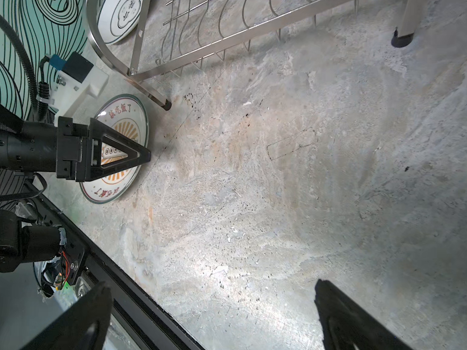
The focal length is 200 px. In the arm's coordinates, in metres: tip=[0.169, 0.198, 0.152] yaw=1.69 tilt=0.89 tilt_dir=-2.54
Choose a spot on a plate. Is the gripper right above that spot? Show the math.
Plate: at (122, 114)
Going straight down, the gripper lands at: (280, 263)
Offset right in the picture ~ -0.273 m
Offset up in the picture ~ 0.247 m
Picture right, in the arm's axes = (cos(yaw), sin(yaw)) = (cos(1.69), sin(1.69)) = (-0.119, 0.993)
Picture up, in the arm's axes = (-sin(yaw), cos(yaw)) = (-0.993, -0.119)
Move = offset right * picture right + offset up * picture up = -0.273 * (-0.119, 0.993) + 0.247 * (-0.993, -0.119) = (-0.213, -0.300) m
New position = tip + move = (0.169, 0.198) + (-0.213, -0.300) = (-0.044, -0.102) m
Length of the move = sqrt((-0.213)**2 + (-0.300)**2) = 0.368 m
Lined up (within 0.02 m)? 0.368 >= 0.02, so no
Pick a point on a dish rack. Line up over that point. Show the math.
Dish rack: at (170, 48)
Going straight down, the gripper lands at: (280, 263)
Offset right in the picture ~ -0.164 m
Offset up in the picture ~ 0.351 m
Picture right, in the arm's axes = (cos(yaw), sin(yaw)) = (cos(1.69), sin(1.69)) = (-0.119, 0.993)
Picture up, in the arm's axes = (-sin(yaw), cos(yaw)) = (-0.993, -0.119)
Move = offset right * picture right + offset up * picture up = -0.164 * (-0.119, 0.993) + 0.351 * (-0.993, -0.119) = (-0.329, -0.205) m
New position = tip + move = (0.169, 0.198) + (-0.329, -0.205) = (-0.160, -0.007) m
Length of the move = sqrt((-0.329)**2 + (-0.205)**2) = 0.388 m
Already lined up (within 0.02 m)? 0.388 >= 0.02, so no
